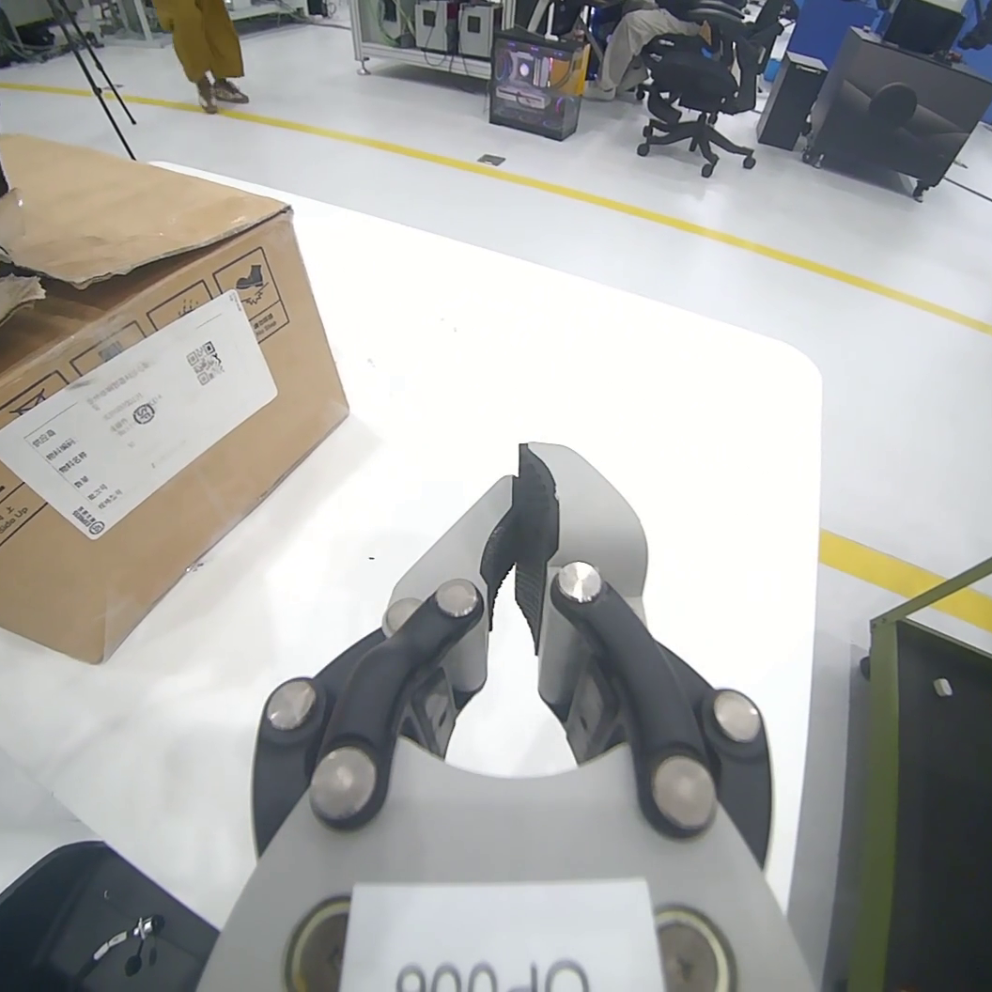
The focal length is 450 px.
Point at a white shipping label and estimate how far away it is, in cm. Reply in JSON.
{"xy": [131, 423], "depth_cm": 21.6}
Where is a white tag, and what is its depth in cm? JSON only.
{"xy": [500, 931], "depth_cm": 4.4}
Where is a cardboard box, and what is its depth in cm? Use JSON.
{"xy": [302, 376], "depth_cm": 30.8}
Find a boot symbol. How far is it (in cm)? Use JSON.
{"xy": [251, 280], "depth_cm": 24.4}
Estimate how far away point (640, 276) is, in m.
1.726
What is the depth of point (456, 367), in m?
0.417
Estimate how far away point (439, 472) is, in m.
0.347
